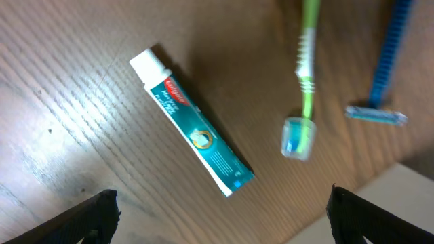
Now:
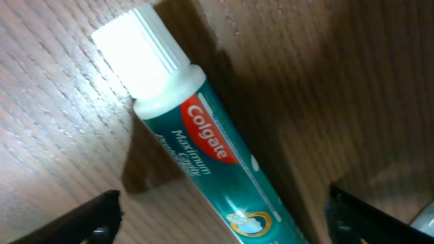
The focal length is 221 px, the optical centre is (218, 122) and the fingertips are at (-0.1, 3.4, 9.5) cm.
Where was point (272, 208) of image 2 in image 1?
[210, 130]
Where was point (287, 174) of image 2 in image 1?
[216, 119]
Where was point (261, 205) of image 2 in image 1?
[204, 127]
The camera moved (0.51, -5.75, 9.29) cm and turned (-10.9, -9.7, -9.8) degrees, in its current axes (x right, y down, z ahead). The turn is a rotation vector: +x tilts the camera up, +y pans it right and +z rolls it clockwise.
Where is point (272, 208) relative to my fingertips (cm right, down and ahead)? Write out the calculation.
Match in image 1: (210, 130)
Lens distortion: small
Without the rotation = (210, 130) rotated by (10.9, 9.7, 9.8) degrees = (250, 89)
Disparity in y = 89 - 208 = -119 px
Pixels from centre = 89 - 122 = -33 px
Depth = (focal length * move down - pixels from centre * move ahead) / disparity = (221 * (-5.75) - (-33) * 9.29) / (-119) = (-1270.75 - (-306.57)) / (-119) = -964.18 / (-119) = 8.1 cm
Right of the camera = (x - centre x) * depth / focal length = (272 - 218) * 8.1 / 221 = 2.0 cm
Down from the camera = (y - centre y) * depth / focal length = (208 - 122) * 8.1 / 221 = 3.2 cm
Offset = (right, down, depth) - fingertips = (2.0, 3.2, 8.1) - (-0.1, 3.4, 9.5) = (2.1, -0.2, -1.4) cm
Between the fingers? maybe
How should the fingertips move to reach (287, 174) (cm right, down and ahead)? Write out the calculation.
Match in image 1: (216, 119)
Lens distortion: small
Without the rotation = (216, 119) rotated by (10.9, 9.7, 9.8) degrees = (258, 79)
Disparity in y = 79 - 174 = -95 px
Pixels from centre = 79 - 122 = -43 px
Depth = (focal length * move down - pixels from centre * move ahead) / disparity = (221 * (-5.75) - (-43) * 9.29) / (-95) = (-1270.75 - (-399.47)) / (-95) = -871.28 / (-95) = 9.2 cm
Right of the camera = (x - centre x) * depth / focal length = (287 - 218) * 9.2 / 221 = 2.9 cm
Down from the camera = (y - centre y) * depth / focal length = (174 - 122) * 9.2 / 221 = 2.2 cm
Offset = (right, down, depth) - fingertips = (2.9, 2.2, 9.2) - (-0.1, 3.4, 9.5) = (3.0, -1.2, -0.3) cm
Between the fingers? maybe
